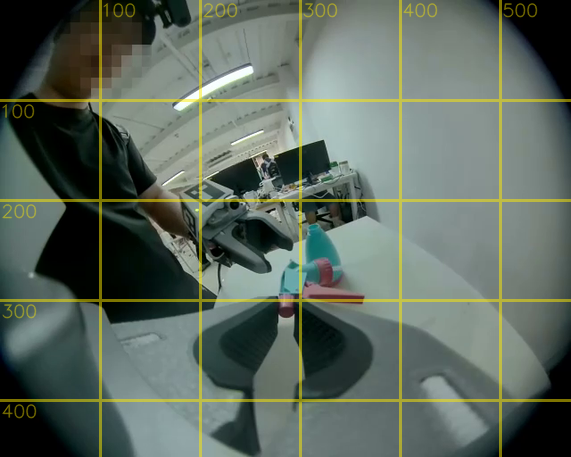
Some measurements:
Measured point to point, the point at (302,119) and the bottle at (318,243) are 2613 mm apart.
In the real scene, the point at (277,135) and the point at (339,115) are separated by 3687 mm, point to point.
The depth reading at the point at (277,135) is 4219 mm.
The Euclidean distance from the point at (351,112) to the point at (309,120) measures 1204 mm.
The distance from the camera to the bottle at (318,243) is 267 mm.
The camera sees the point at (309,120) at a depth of 1987 mm.
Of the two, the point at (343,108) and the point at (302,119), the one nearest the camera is the point at (343,108).
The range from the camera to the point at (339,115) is 1255 mm.
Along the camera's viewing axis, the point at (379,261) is 306 mm out.
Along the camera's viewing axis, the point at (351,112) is 1061 mm out.
